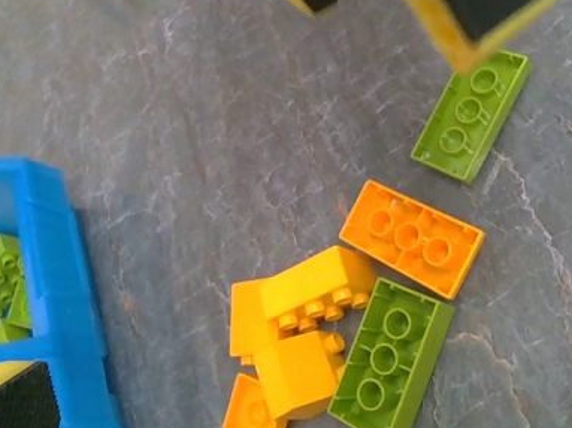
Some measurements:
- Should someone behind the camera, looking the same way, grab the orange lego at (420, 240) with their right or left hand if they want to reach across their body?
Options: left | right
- left
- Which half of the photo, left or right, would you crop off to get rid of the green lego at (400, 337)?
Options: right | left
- right
